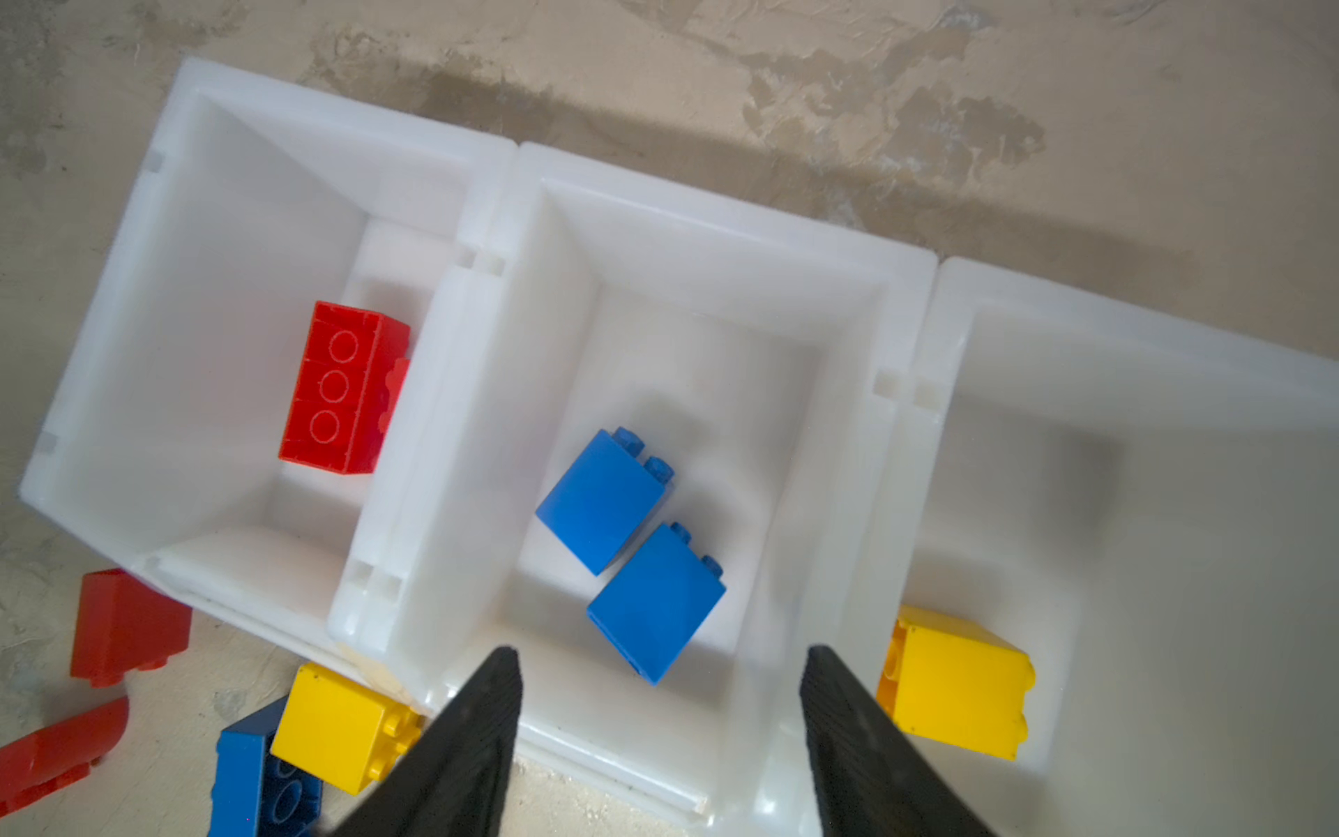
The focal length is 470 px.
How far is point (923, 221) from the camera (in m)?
0.20
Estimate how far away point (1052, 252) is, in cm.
19.6
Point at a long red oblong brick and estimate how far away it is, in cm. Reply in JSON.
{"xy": [356, 341], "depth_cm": 19.8}
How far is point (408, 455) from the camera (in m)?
0.13
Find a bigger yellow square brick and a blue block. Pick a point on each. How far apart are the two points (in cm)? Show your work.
Bigger yellow square brick: at (346, 730), depth ≈ 17.6 cm
Blue block: at (662, 594), depth ≈ 16.6 cm
Difference across the image ≈ 12.9 cm
Depth difference = 17.6 − 16.6 = 1.0 cm
Straight-line distance = √(difference across the image² + depth difference²) = √(12.9² + 1.0²) = 12.9 cm
